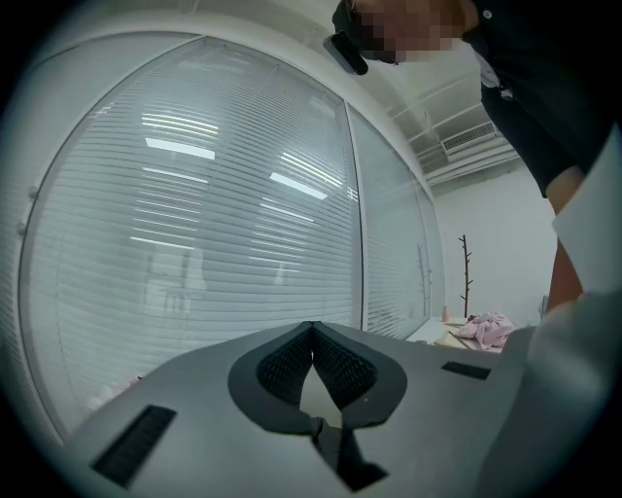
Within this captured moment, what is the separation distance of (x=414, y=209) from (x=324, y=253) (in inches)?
46.93

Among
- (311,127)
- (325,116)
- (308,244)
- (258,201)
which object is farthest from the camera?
(325,116)

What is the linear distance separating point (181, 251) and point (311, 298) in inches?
14.08

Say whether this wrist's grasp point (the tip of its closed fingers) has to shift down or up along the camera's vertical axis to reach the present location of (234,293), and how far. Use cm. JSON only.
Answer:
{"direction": "down", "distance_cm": 4.6}

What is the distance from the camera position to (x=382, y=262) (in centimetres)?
66.3

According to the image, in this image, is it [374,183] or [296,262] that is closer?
[296,262]

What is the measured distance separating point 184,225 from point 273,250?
225mm

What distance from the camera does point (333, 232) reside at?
512 millimetres

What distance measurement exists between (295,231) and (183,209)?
297 mm

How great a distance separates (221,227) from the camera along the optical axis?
31.2 cm

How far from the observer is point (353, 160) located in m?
0.669

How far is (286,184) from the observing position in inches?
16.92

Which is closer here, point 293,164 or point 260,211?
point 260,211

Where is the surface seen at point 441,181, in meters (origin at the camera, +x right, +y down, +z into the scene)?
(2.298, -1.228, 1.948)

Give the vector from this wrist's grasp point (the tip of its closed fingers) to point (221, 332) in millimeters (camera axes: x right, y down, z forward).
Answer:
(-215, 133, 169)

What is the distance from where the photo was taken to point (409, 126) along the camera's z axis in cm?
177.9

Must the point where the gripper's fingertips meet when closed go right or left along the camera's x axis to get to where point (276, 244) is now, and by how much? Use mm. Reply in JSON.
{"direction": "left", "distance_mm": 103}

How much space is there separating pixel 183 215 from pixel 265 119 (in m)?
0.447

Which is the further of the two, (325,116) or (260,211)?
(325,116)

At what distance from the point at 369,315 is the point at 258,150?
2.401 feet

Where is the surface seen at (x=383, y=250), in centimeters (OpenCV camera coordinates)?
(35.4, -0.1, 68.5)

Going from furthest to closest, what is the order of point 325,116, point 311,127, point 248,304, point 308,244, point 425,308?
1. point 425,308
2. point 325,116
3. point 311,127
4. point 308,244
5. point 248,304

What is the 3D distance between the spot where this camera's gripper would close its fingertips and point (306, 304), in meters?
0.323

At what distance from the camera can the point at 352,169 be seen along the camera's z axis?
0.645 meters

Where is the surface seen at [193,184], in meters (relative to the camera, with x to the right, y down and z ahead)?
(-0.286, -0.161, 0.281)

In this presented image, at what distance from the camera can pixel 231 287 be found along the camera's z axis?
0.310 metres

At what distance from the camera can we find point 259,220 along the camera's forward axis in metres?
0.368
